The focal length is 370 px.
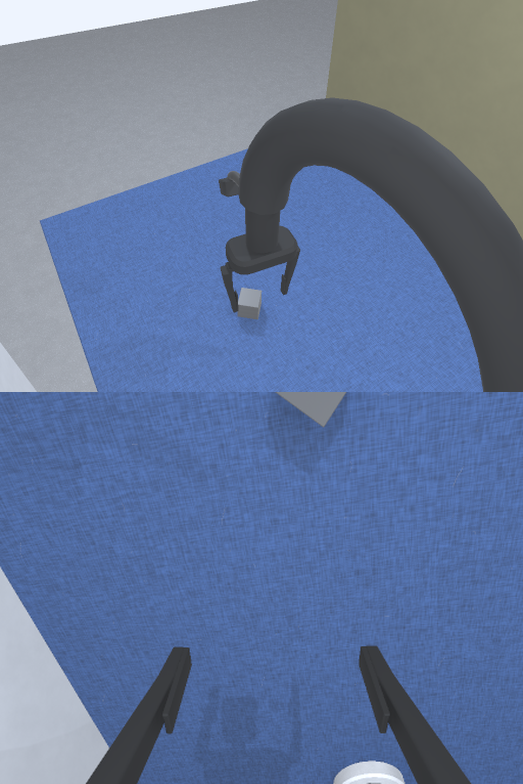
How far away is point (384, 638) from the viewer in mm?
364

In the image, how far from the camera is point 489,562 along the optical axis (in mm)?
322

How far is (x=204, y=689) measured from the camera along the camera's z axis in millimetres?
405

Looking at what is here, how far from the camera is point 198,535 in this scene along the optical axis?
1.052 feet

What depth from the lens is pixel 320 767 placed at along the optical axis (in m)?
0.463

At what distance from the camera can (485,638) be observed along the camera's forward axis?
1.180ft

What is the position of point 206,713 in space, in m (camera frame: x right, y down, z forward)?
(-0.064, 0.147, 0.424)

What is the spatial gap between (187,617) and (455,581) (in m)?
0.248

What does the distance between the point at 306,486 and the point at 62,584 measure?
23.9 cm

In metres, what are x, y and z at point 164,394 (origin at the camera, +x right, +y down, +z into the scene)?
(-0.069, -0.135, 0.272)

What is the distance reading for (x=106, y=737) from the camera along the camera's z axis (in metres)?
0.450

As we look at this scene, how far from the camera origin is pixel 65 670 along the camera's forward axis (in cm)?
39.9

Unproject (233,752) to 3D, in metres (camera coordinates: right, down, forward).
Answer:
(-0.035, 0.208, 0.455)

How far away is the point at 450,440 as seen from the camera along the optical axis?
0.279 metres
